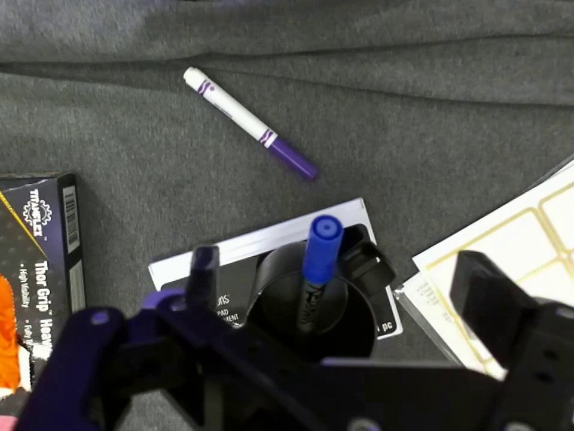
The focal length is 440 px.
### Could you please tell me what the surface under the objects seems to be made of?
It seems to be made of grey woven fabric.

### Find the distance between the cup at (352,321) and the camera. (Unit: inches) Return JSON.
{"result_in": 12.5}

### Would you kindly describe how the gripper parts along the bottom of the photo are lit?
They look very dark, with little detail visible in the shadows.

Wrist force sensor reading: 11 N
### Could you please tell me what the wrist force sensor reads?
The wrist force sensor reads 11 N.

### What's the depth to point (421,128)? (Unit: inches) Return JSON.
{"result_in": 14.5}

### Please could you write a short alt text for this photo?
A robot gripper's view of a tabletop with markers, a black mug, a box and some printed cards.

